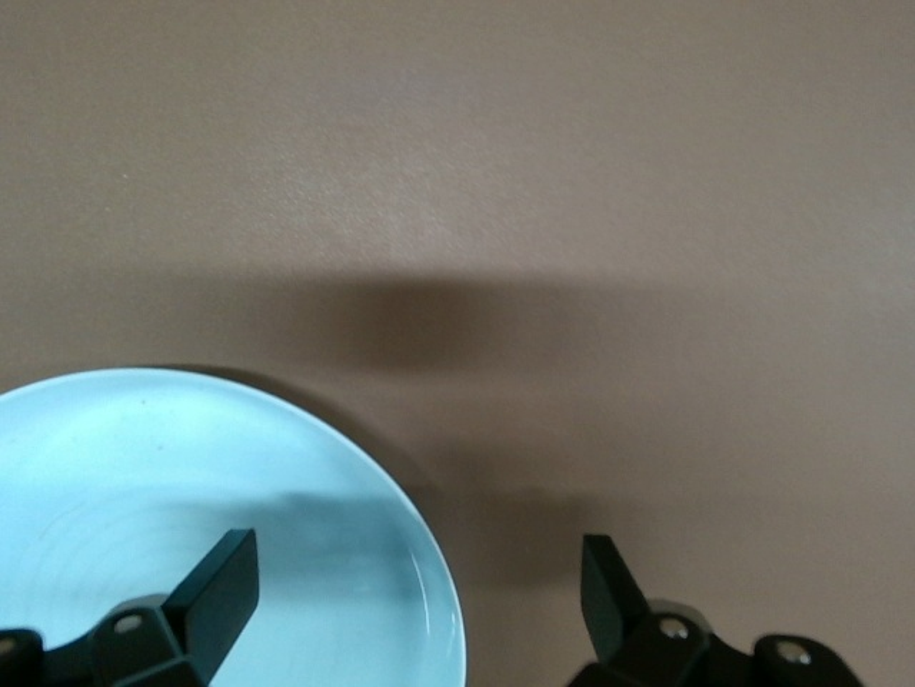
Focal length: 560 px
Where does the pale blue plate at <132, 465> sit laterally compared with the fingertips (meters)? Maybe 0.09 m to the left.
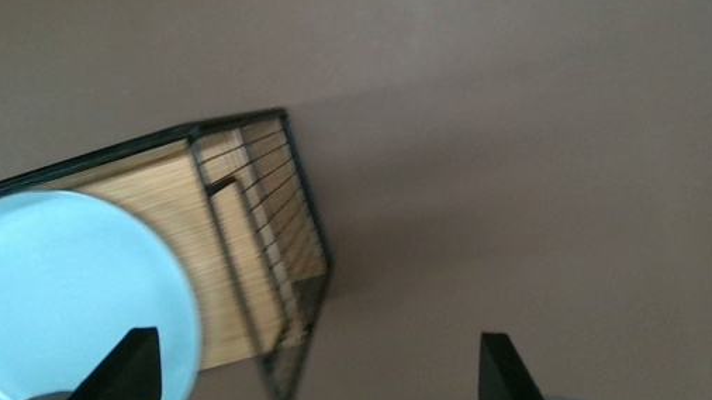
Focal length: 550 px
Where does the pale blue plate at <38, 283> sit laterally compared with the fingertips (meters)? Maybe 0.21 m to the left.
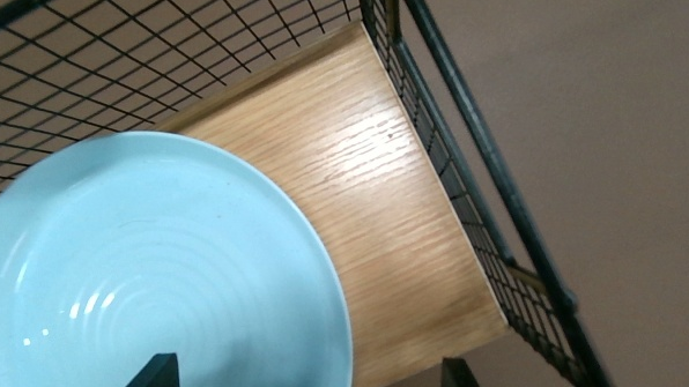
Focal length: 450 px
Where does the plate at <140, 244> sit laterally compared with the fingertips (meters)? Maybe 0.08 m to the left.
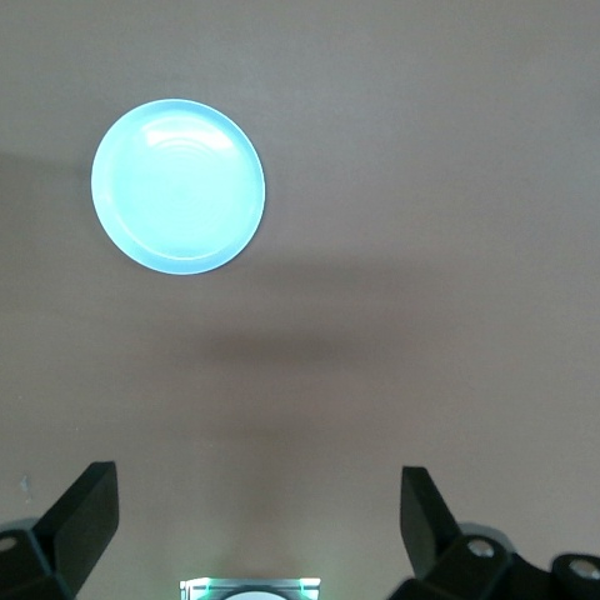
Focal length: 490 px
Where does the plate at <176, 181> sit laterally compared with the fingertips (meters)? Maybe 0.12 m to the left.
